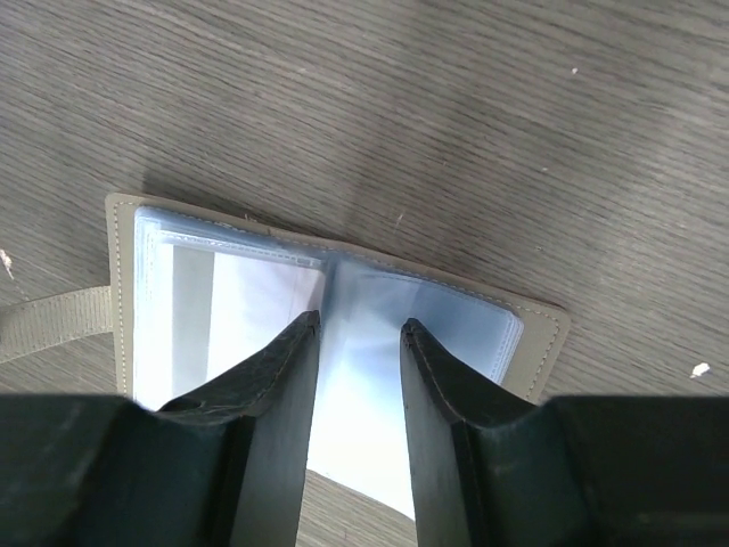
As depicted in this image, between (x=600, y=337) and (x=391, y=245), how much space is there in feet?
0.23

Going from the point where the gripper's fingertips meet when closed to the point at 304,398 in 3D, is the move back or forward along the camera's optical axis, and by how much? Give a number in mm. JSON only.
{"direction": "back", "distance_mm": 36}

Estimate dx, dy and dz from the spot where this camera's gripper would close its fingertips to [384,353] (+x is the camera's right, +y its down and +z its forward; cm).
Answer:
(0.9, 1.0, 0.6)

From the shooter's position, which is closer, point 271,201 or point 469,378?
point 469,378

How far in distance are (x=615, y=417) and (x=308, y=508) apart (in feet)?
0.67

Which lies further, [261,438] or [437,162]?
[437,162]

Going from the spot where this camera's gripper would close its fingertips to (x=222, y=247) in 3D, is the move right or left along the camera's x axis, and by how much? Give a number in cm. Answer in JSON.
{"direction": "left", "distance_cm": 4.5}

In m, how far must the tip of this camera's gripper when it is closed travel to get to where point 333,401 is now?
0.04

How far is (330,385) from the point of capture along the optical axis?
165 millimetres

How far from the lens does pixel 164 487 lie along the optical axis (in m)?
0.04

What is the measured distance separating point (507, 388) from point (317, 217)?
0.09 meters

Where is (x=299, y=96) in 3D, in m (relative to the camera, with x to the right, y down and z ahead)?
(-0.021, -0.055, 0.137)

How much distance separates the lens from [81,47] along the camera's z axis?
152 mm

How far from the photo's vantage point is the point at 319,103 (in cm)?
13.6

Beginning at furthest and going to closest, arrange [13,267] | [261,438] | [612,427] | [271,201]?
[13,267] > [271,201] > [261,438] > [612,427]

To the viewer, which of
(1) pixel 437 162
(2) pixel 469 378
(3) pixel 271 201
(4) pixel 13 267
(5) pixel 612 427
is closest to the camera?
(5) pixel 612 427

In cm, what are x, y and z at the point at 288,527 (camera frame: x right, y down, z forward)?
(-1.6, 5.4, 9.4)

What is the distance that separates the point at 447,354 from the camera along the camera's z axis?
0.351ft

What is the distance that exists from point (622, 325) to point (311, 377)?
0.311ft

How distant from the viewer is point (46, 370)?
0.22 meters

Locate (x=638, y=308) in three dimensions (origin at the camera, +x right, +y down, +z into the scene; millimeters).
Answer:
(81, 10, 131)

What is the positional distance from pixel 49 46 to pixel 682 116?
0.20 meters

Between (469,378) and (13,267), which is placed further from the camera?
(13,267)

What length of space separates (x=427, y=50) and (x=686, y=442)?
11.7cm

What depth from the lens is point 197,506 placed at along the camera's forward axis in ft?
0.17

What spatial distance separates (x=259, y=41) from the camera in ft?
0.44

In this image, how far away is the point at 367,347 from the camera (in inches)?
6.14
